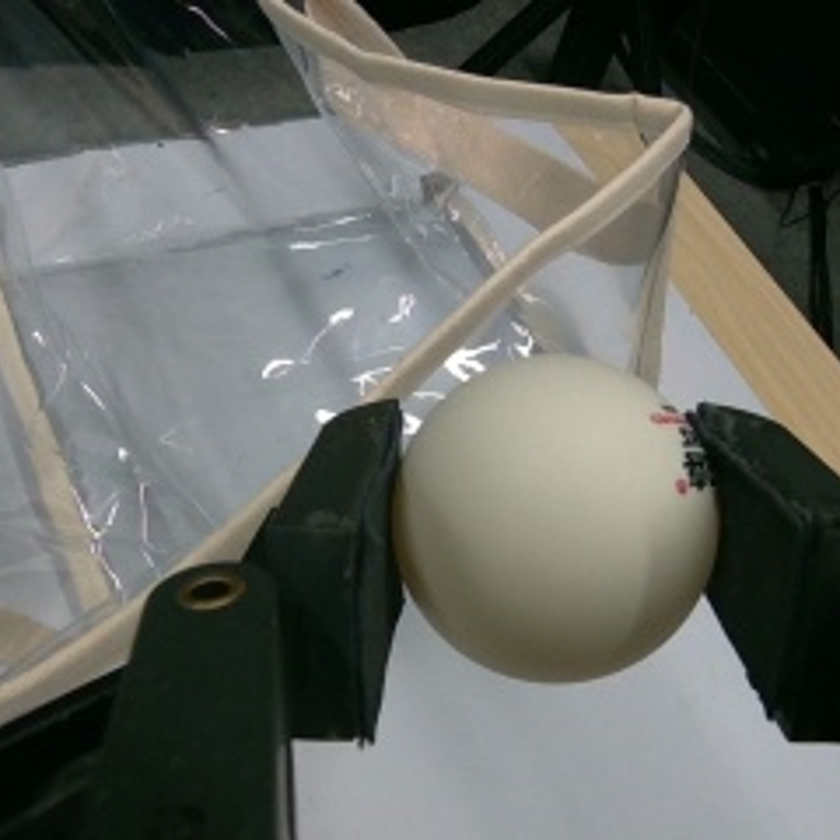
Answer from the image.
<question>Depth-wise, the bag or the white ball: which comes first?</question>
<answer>white ball</answer>
